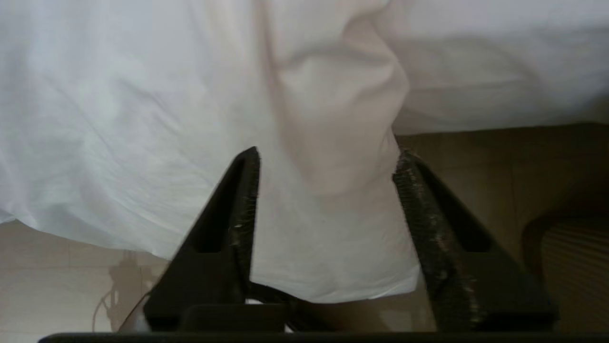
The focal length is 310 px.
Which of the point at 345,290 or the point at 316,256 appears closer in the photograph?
the point at 316,256

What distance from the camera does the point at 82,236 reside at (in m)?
0.297

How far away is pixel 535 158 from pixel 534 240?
0.543 feet

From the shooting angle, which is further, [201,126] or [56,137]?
[56,137]

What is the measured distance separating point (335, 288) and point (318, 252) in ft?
0.360

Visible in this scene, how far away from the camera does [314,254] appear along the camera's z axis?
0.862 ft

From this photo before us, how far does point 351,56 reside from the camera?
14.5cm

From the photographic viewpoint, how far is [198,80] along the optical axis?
17.0 cm

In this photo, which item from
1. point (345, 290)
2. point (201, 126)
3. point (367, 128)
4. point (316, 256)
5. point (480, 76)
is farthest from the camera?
point (345, 290)

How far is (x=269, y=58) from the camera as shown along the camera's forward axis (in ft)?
0.503

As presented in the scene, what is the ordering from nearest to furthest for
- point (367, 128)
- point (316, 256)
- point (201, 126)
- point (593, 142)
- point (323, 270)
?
point (367, 128), point (201, 126), point (316, 256), point (323, 270), point (593, 142)

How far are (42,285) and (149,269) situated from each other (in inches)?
17.47

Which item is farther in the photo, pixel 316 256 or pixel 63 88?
pixel 316 256

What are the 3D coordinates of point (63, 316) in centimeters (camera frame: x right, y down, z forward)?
(-79.1, 47.1, 100.5)

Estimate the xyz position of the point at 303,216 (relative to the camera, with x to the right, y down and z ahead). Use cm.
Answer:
(-0.1, 3.0, 21.5)

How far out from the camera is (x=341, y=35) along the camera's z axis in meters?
0.141

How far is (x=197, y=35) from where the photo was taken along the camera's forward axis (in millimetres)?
158

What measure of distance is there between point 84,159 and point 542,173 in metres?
0.754

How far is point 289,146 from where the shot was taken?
17.5cm

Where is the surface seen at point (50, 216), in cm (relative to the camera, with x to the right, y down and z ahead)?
(-22.3, 3.9, 26.9)

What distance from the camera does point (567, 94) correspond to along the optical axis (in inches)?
9.00

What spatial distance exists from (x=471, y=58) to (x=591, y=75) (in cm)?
8.3

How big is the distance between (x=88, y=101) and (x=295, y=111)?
0.454 feet
